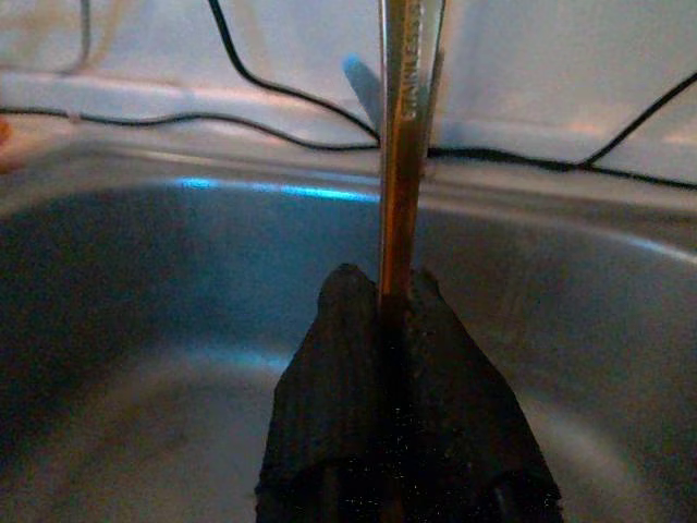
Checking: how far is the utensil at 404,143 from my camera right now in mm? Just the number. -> 69
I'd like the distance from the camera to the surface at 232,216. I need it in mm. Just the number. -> 319
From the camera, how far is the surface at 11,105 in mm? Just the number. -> 392
